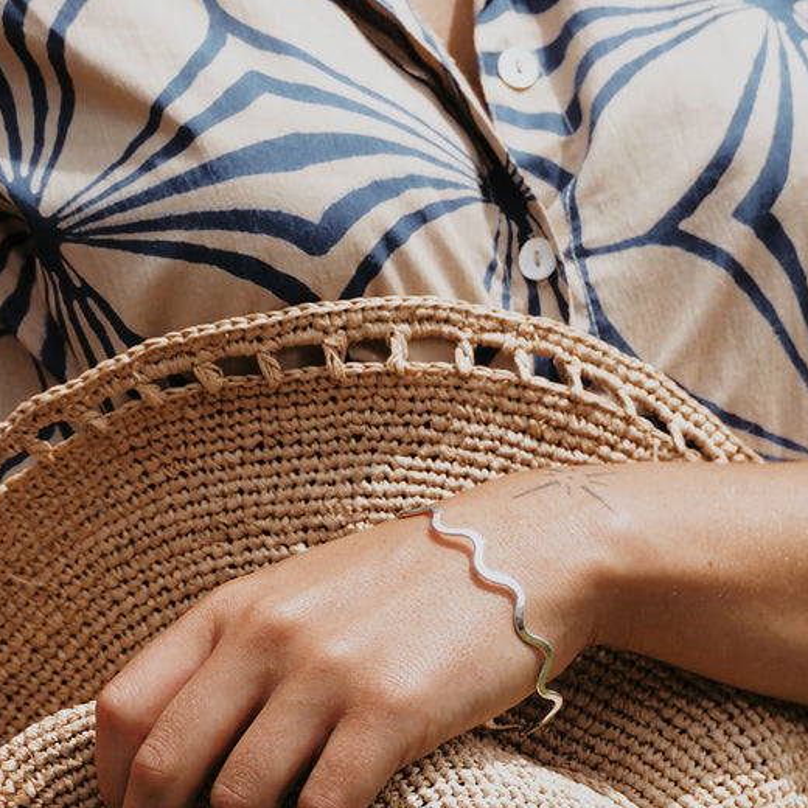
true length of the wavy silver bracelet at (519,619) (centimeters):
6.4
